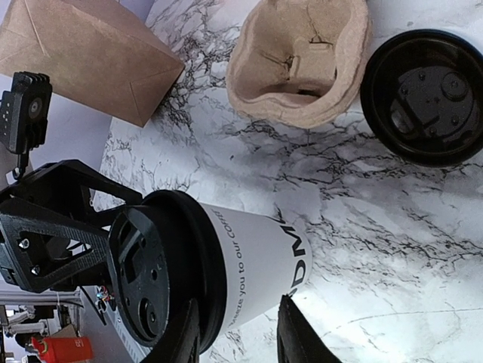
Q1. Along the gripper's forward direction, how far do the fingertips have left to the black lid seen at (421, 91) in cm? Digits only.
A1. 8.3

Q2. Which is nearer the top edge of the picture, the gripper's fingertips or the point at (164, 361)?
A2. the gripper's fingertips

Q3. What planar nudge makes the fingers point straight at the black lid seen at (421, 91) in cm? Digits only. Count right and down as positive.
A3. [12.1, -8.1]

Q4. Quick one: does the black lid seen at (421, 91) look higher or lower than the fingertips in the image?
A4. higher

